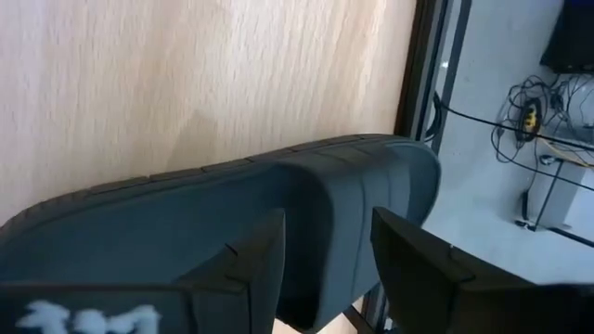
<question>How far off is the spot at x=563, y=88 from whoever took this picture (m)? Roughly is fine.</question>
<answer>1.90 m</answer>
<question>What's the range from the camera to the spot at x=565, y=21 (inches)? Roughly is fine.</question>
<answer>68 in</answer>
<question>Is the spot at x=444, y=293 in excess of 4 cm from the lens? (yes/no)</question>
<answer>yes</answer>
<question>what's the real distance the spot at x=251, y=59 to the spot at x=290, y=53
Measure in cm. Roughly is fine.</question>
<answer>2 cm</answer>
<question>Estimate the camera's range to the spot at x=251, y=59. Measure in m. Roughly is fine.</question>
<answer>0.16 m</answer>
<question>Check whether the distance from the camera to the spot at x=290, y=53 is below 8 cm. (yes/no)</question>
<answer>no</answer>
